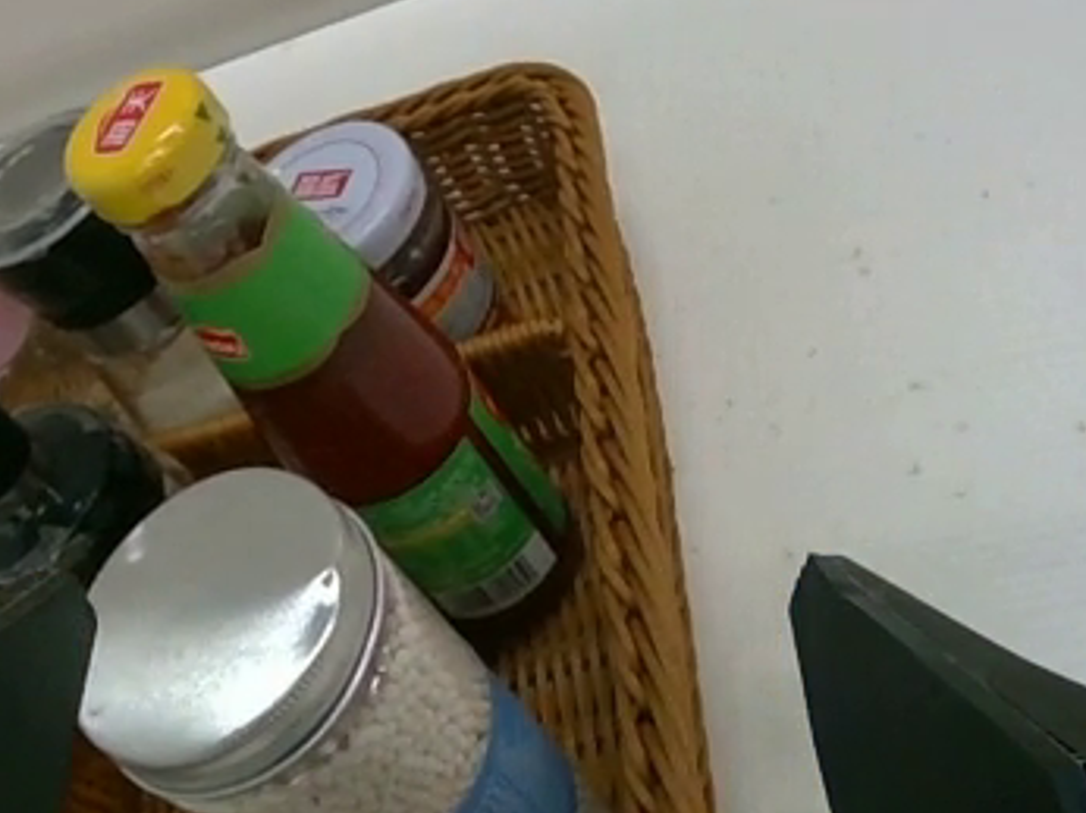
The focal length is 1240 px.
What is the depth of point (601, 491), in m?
0.32
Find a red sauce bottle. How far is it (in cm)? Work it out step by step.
Location: (365, 403)
Endpoints: (255, 419), (391, 289)
Size in the image = sqrt((391 - 255)^2 + (419 - 289)^2) = 188 px
True size: about 4.3 cm
Distance from the camera = focal length * true size / size in the image = 1240 * 4.3 / 188 = 28.4 cm
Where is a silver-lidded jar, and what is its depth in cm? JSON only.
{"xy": [280, 689], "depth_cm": 19.9}
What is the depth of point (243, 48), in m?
0.65
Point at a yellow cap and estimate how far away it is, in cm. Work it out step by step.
Location: (149, 139)
Endpoints: (90, 202), (206, 87)
Size in the image = sqrt((206 - 90)^2 + (202 - 87)^2) = 163 px
True size: about 3.1 cm
Distance from the camera = focal length * true size / size in the image = 1240 * 3.1 / 163 = 23.6 cm
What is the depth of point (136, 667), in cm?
21.3
